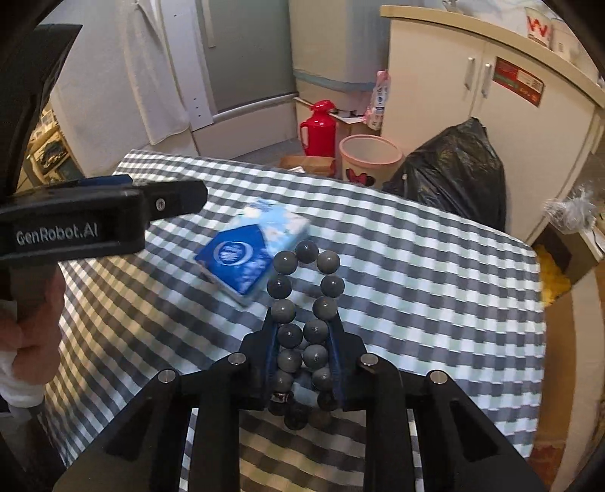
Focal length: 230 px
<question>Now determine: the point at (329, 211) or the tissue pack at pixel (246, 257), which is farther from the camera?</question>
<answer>the point at (329, 211)</answer>
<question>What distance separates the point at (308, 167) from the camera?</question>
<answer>0.691 meters</answer>
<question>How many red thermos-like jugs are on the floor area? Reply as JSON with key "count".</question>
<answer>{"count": 1}</answer>
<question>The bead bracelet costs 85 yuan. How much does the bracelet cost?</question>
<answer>The bracelet costs 85 yuan.</answer>
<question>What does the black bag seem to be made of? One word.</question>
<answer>Plastic</answer>
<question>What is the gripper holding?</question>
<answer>It is holding a string of dark grey round beads.</answer>
